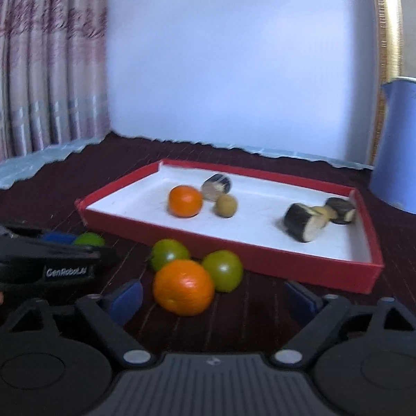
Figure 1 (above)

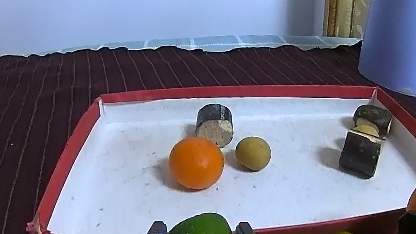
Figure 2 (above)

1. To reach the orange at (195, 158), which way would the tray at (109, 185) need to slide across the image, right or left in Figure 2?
right
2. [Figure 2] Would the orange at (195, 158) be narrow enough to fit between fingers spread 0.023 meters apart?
no
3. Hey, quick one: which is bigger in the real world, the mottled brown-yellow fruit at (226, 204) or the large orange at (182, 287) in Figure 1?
the large orange
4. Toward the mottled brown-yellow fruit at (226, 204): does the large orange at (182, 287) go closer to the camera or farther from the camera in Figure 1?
farther
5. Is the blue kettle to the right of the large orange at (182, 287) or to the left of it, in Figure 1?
right
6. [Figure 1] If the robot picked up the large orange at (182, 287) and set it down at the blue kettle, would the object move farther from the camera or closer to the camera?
farther
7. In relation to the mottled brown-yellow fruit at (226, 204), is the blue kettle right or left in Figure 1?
right
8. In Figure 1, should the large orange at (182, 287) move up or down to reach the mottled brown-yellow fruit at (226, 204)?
up
